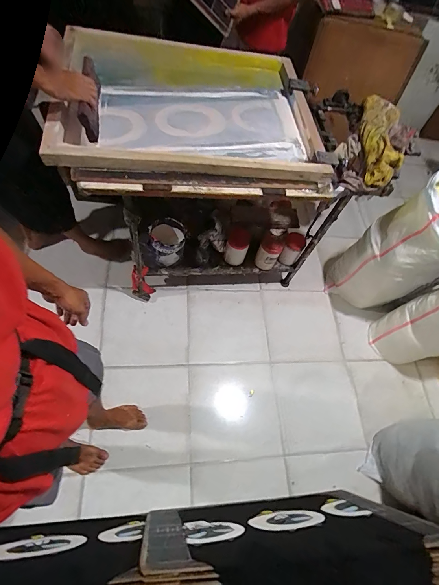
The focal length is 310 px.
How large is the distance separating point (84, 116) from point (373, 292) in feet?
4.67

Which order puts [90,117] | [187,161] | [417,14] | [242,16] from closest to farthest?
[90,117] < [187,161] < [242,16] < [417,14]

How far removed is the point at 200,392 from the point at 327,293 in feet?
3.09

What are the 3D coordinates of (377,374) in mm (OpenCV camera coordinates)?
(822, 425, 1590)

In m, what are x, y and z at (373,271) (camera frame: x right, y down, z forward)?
(0.710, -0.099, 1.410)

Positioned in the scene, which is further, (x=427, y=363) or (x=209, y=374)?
(x=427, y=363)

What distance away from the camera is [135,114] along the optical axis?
1.06 m

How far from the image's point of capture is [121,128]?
1.04m

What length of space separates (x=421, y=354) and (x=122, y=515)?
58.41 inches

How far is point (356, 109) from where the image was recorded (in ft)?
4.03

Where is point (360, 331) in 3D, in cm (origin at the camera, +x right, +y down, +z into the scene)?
(77.3, 21.3, 167.8)

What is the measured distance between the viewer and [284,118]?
46.20 inches

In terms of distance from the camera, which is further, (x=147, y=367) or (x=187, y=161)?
(x=147, y=367)

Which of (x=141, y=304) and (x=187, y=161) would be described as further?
(x=141, y=304)

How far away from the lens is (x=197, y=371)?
1459 mm

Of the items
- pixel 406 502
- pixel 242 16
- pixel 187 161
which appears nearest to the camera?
pixel 187 161

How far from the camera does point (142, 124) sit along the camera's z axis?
3.452 ft

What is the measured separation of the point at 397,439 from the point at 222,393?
767 millimetres

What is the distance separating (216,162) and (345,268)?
94.5cm

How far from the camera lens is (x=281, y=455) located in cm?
131.1

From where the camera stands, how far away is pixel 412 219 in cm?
121.4

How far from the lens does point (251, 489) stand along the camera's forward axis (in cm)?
121.7

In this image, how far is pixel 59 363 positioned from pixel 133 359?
1012mm
